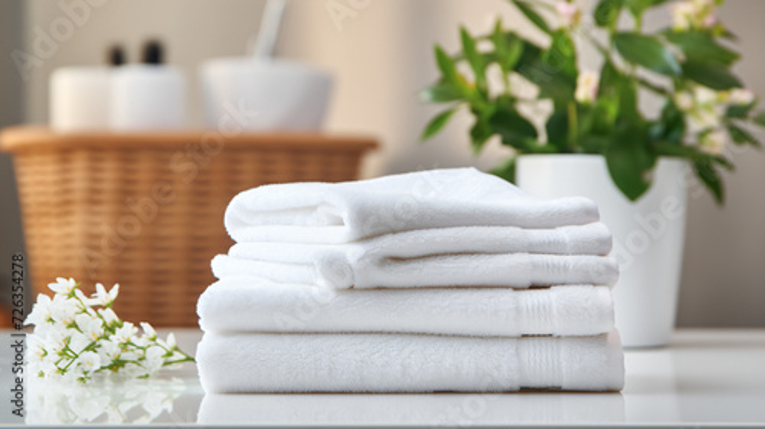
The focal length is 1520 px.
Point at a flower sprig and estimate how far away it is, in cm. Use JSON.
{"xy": [92, 337], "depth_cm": 113.2}
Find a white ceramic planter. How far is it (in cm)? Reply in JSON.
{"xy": [629, 232], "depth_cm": 140.8}
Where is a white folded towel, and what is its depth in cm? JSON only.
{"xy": [404, 363], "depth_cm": 106.2}
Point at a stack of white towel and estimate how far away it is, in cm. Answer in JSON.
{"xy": [409, 288], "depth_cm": 106.9}
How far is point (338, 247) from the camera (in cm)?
106.5
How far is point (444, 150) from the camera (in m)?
1.998
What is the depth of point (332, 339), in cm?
106.5
